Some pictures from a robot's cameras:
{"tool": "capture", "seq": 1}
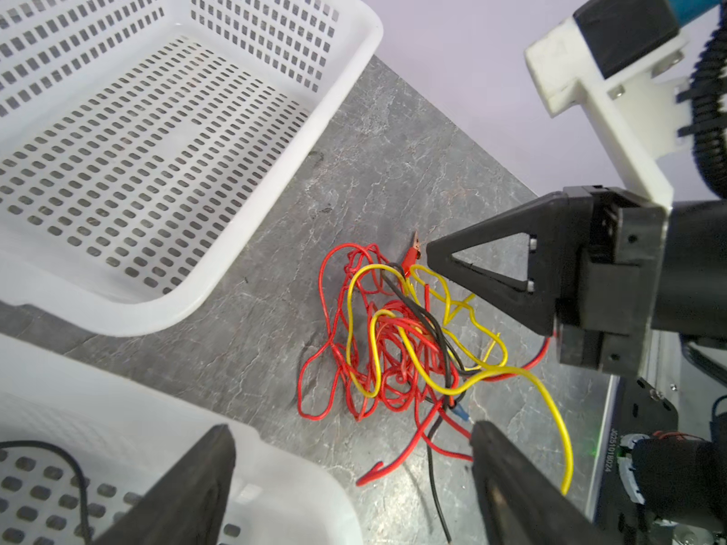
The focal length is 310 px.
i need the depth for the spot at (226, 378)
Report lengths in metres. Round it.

~0.23 meters

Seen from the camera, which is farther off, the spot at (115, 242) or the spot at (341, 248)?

The spot at (341, 248)

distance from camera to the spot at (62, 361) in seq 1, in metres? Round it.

~0.12 meters

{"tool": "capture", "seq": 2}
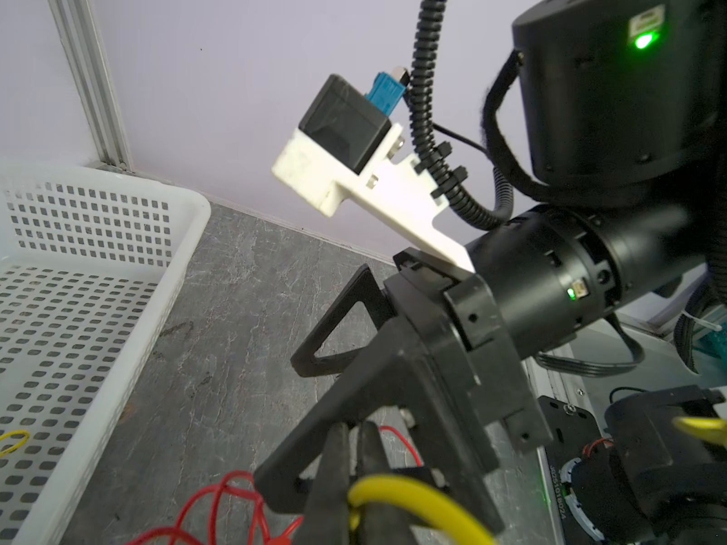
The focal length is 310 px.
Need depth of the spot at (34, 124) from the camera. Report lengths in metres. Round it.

~0.41 meters

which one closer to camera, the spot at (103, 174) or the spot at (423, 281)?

The spot at (423, 281)

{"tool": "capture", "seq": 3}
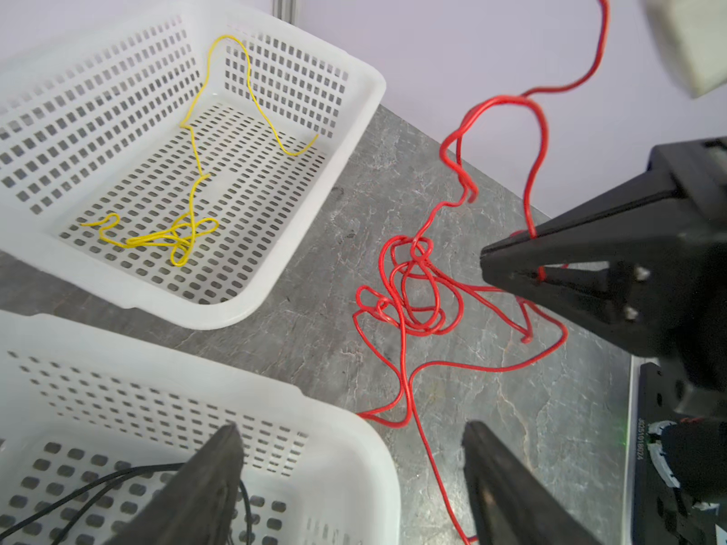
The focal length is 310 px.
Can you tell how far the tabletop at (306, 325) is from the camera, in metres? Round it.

~0.29 meters

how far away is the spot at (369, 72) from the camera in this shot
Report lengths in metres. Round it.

~0.36 meters

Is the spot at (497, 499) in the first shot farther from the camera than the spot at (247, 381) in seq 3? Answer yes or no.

No

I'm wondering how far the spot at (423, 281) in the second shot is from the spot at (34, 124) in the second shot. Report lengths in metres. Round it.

~0.62 meters

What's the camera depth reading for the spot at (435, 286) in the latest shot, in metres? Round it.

~0.34 meters

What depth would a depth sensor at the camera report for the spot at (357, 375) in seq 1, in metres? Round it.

~0.25 meters

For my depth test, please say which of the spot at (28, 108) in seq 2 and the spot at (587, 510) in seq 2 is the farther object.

The spot at (28, 108) in seq 2

